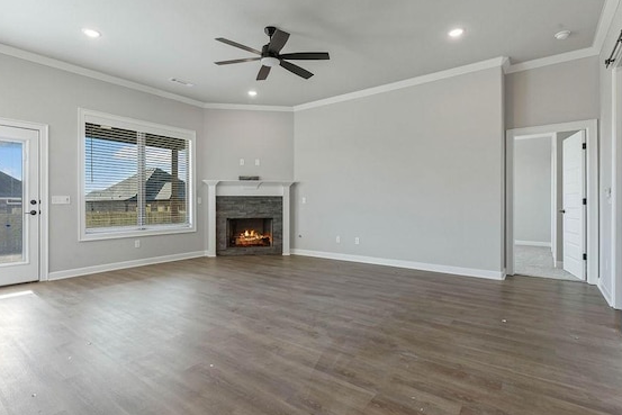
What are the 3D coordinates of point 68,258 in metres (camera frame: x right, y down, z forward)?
(-3.57, 0.74, 4.72)

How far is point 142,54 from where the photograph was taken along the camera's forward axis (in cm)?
433

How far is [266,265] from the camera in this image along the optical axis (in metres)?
5.58

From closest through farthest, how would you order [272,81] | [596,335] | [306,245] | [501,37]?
[596,335] → [501,37] → [272,81] → [306,245]

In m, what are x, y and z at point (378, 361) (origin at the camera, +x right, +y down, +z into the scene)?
(0.46, 1.06, 2.22)

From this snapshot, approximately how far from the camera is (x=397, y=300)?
11.8ft

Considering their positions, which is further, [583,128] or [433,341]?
[583,128]

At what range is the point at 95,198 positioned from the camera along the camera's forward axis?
16.7 feet

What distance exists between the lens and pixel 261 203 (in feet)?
22.1

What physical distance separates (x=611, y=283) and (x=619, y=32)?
2548 mm

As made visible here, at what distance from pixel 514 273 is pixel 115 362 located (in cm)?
516

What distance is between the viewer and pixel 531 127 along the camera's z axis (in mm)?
4610

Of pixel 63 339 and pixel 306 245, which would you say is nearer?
pixel 63 339

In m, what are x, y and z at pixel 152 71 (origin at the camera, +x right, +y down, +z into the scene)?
(-2.41, -2.07, 4.90)

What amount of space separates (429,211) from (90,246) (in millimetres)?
5311

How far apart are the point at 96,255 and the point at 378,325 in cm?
452

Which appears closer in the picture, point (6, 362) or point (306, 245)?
point (6, 362)

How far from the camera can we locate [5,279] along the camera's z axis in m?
4.19

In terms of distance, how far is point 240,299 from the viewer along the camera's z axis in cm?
363

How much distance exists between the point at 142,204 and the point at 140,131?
1273 millimetres

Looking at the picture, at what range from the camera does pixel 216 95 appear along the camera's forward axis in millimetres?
6026

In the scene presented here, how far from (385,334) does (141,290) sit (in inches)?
119

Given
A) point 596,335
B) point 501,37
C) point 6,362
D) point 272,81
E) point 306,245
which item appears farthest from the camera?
point 306,245
